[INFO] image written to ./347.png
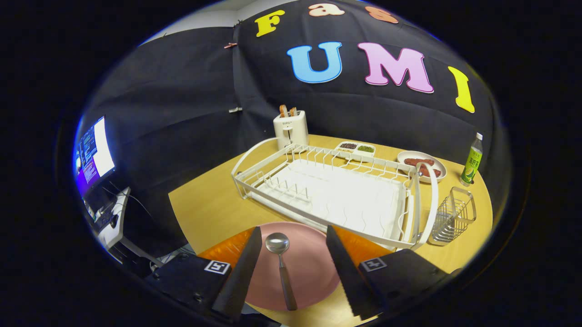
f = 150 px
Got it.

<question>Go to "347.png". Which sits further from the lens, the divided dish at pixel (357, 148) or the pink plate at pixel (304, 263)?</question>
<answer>the divided dish</answer>
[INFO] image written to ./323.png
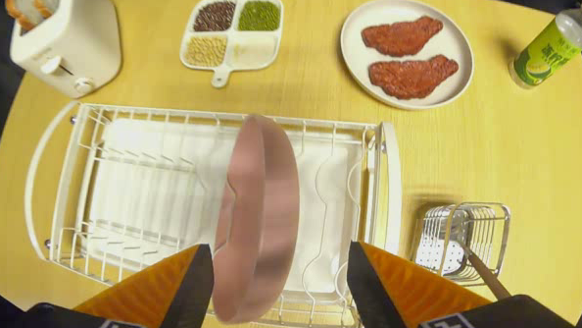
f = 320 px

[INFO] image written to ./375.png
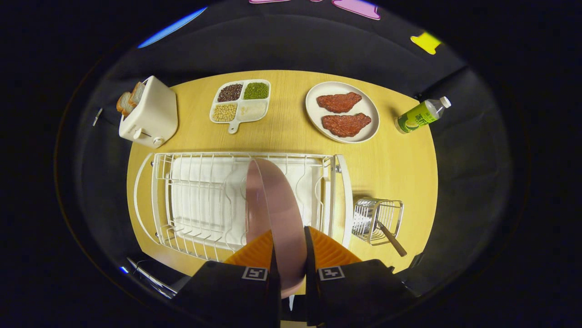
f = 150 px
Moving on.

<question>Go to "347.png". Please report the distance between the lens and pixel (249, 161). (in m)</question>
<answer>0.602 m</answer>
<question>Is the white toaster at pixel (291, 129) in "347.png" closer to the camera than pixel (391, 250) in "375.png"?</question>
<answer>no</answer>
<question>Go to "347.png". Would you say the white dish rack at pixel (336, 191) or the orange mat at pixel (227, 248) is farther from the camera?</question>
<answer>the white dish rack</answer>
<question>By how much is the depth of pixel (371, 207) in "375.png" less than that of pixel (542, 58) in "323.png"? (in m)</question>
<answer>0.091 m</answer>
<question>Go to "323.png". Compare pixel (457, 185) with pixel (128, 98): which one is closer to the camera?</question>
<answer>pixel (457, 185)</answer>
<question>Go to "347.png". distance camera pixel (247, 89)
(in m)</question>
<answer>0.894 m</answer>
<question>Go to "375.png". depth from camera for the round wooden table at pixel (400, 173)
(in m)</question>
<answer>0.349 m</answer>
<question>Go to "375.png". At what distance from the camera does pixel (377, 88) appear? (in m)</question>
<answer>0.403 m</answer>
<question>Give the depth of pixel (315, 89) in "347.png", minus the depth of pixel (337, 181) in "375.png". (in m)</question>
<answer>0.372 m</answer>
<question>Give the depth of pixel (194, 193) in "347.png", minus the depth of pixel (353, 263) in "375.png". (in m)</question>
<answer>0.352 m</answer>
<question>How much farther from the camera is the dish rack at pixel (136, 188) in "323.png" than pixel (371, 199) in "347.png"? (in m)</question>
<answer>0.108 m</answer>
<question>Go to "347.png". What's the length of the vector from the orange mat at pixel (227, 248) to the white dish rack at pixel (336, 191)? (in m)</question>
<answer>0.298 m</answer>
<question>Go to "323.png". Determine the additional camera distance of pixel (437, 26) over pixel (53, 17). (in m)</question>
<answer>0.136 m</answer>
